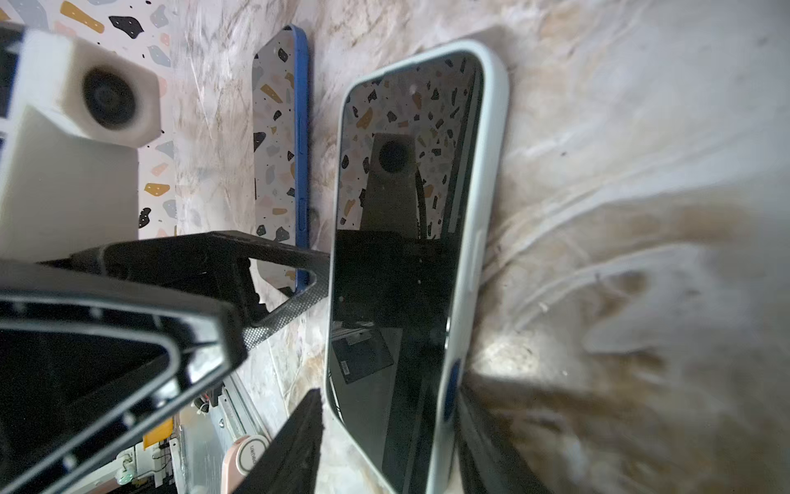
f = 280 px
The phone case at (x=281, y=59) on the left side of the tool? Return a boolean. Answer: True
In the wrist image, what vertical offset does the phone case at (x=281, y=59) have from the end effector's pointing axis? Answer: Up by 106 mm.
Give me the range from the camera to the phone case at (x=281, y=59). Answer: About 159 mm.
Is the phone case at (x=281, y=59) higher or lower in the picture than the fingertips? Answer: Higher.
